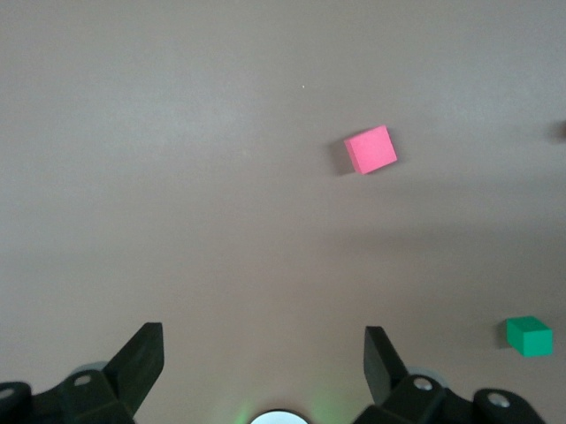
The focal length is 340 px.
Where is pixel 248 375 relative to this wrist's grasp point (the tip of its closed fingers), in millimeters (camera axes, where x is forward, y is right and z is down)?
(527, -66, 263)

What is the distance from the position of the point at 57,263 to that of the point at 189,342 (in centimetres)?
29.7

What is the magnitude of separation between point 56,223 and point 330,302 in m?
0.539

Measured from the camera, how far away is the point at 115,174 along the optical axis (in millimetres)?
618

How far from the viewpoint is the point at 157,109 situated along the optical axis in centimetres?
59.3

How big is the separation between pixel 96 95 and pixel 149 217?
230 millimetres

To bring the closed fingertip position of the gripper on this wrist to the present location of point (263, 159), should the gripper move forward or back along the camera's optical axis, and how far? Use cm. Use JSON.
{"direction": "forward", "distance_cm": 44.0}

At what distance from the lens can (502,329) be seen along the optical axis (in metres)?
0.654

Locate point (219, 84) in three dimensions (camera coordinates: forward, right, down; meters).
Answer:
(0.581, -0.112, -0.224)

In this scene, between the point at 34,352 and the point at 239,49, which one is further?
the point at 34,352

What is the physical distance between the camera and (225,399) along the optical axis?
0.705 m

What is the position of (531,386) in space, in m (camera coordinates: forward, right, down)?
(0.675, 0.489, 0.339)

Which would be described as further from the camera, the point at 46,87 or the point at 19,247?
the point at 19,247

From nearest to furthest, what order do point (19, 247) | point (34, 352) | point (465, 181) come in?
point (465, 181)
point (19, 247)
point (34, 352)

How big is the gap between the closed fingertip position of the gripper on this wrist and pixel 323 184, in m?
0.467

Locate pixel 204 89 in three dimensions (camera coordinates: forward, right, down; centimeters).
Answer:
(58.4, -13.8, -21.6)

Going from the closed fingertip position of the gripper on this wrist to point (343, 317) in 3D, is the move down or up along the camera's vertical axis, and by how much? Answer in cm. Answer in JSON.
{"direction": "down", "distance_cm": 13.4}

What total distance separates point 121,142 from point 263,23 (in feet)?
1.050

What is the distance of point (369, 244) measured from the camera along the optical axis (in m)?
0.629

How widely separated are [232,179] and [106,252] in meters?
0.281

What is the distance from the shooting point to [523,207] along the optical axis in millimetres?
606

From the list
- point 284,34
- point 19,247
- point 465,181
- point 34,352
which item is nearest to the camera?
point 284,34

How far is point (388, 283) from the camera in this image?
642 millimetres

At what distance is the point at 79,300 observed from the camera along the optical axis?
0.671 metres

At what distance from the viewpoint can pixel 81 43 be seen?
575 millimetres

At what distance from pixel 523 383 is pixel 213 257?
661 millimetres
